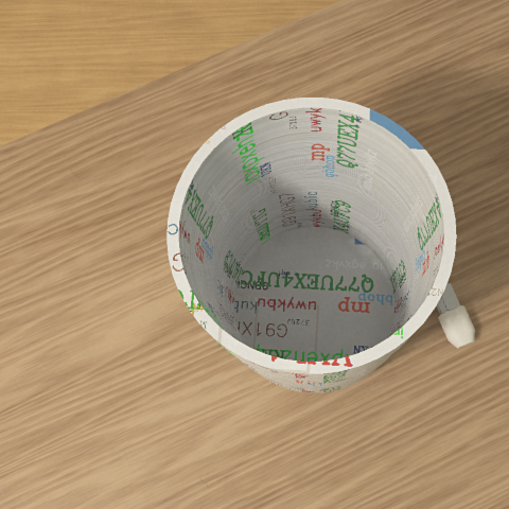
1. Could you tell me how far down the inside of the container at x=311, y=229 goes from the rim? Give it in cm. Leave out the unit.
14.7
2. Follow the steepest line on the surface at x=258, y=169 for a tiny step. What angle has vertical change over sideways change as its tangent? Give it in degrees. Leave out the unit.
87
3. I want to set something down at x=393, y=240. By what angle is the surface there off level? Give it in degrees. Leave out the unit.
87
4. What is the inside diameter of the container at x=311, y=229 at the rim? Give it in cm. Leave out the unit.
10.9
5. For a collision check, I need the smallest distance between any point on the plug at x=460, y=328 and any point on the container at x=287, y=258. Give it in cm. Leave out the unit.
1.7
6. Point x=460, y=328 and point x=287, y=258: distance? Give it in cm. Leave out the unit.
10.8
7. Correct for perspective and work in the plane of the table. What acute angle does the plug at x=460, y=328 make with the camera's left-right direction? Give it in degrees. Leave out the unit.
70
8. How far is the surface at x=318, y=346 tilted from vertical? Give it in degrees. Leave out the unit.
90
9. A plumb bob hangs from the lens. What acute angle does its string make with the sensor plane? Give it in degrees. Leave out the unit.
74
